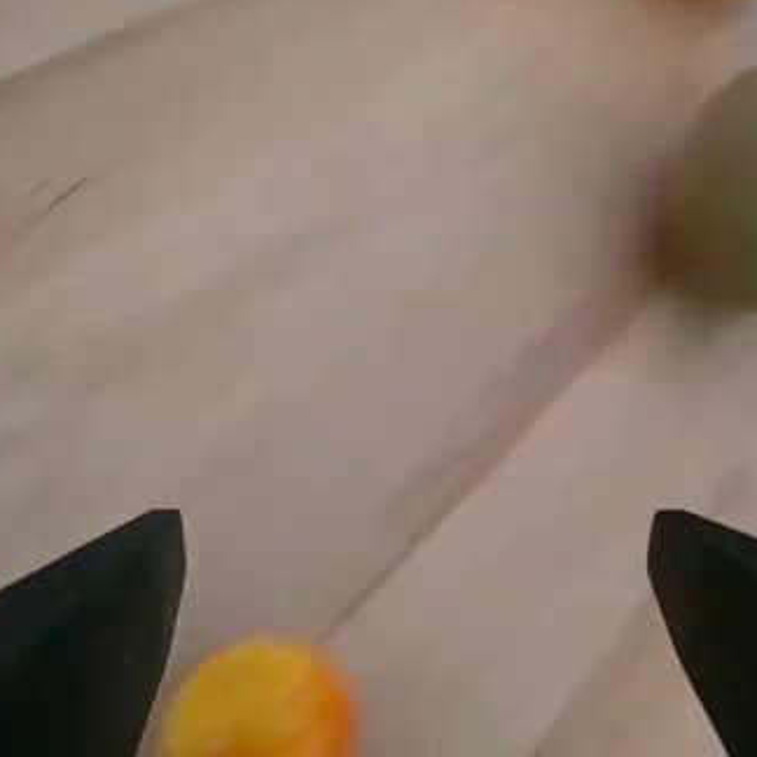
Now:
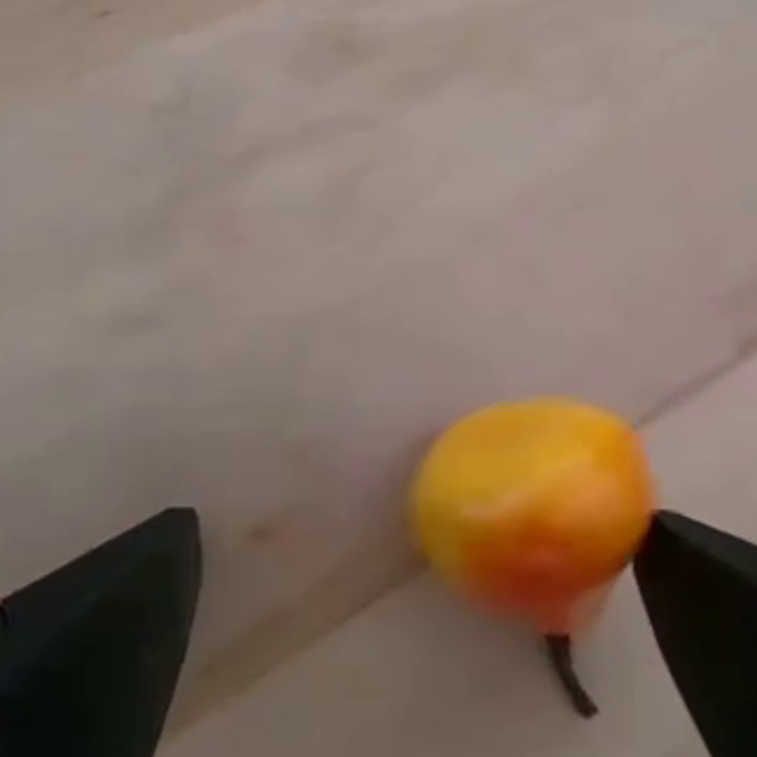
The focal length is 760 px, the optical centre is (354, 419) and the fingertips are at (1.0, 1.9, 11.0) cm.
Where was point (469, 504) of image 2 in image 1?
[206, 742]
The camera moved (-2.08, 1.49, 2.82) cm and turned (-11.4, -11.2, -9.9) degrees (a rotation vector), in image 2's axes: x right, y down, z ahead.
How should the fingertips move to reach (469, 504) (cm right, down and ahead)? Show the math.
Match in image 1: (206, 742)
Lens distortion: small
With the camera's turn undone = (206, 742) rotated by (11.4, 11.2, 9.9) degrees = (324, 555)
Parallax in x = 324 - 469 = -145 px
Pixels from centre = 324 - 354 = -30 px
Depth = (focal length * move right - pixels from centre * move ahead) / parallax = (760 * (-2.08) - (-30) * 2.82) / (-145) = (-1580.8 - (-84.6)) / (-145) = -1496.2 / (-145) = 10.3 cm
Right of the camera = (x - centre x) * depth / focal length = (469 - 354) * 10.3 / 760 = 1.6 cm
Down from the camera = (y - centre y) * depth / focal length = (504 - 419) * 10.3 / 760 = 1.2 cm
Offset = (right, down, depth) - fingertips = (1.6, 1.2, 10.3) - (1.0, 1.9, 11.0) = (0.6, -0.7, -0.7) cm
Would closing now pinch that exact spot? yes
